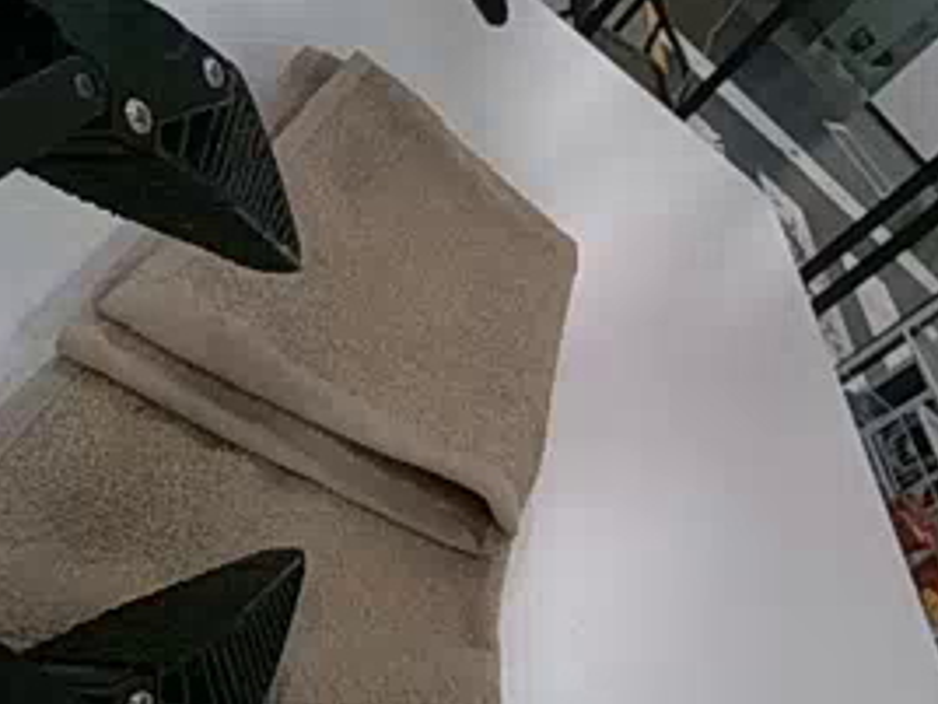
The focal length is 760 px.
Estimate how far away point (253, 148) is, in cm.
16.9
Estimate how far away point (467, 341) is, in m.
0.33
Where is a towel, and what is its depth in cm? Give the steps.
Location: (169, 460)
Edges: (1, 415), (534, 469)
Apparent span = √((534 - 1)² + (469 - 415)²) = 536 px
Physical span ≈ 17.3 cm
Distance from the camera = focal length × physical span / apparent span = 760 × 17.3 / 536 = 24.5 cm
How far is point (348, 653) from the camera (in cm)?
21.8
